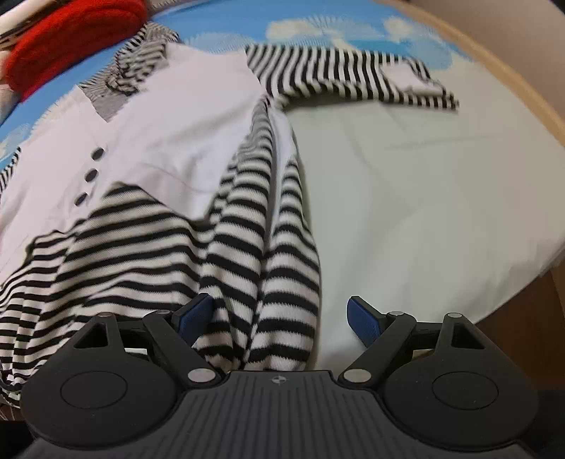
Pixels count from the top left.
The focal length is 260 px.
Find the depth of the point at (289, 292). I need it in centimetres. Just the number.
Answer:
16.8
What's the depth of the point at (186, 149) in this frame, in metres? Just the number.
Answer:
0.264
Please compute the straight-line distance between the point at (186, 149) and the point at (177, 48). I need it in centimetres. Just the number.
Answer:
31.6
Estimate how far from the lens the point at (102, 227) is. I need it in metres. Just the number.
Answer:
0.188
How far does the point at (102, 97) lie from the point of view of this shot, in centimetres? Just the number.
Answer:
36.7
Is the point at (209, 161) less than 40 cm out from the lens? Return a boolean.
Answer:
true
